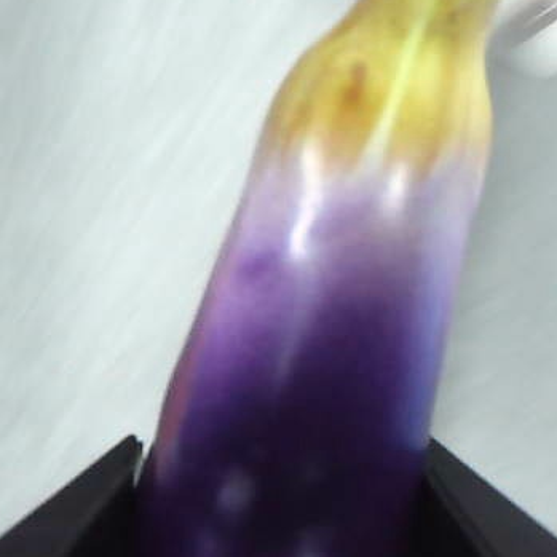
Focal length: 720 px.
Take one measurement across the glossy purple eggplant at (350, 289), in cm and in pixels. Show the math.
Real size: about 3.3 cm
Edges: (215, 266), (448, 306)
Apparent size = sqrt((448 - 215)^2 + (306 - 266)^2) = 236 px
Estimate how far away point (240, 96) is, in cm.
27.2
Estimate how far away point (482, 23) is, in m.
0.100
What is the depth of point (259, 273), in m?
0.091
